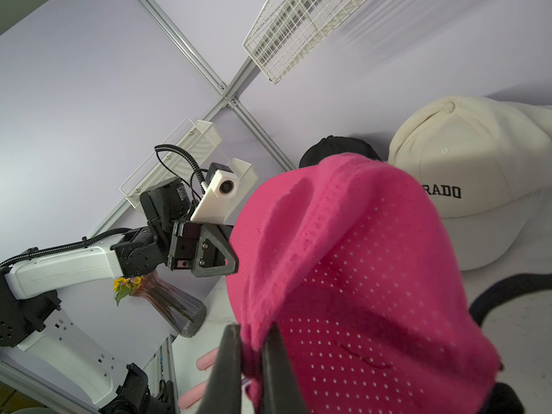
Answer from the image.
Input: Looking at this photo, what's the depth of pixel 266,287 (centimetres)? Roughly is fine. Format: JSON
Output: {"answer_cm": 9}
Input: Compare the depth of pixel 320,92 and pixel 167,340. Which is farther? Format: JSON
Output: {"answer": "pixel 167,340"}
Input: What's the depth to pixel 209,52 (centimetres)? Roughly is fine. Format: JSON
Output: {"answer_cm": 77}
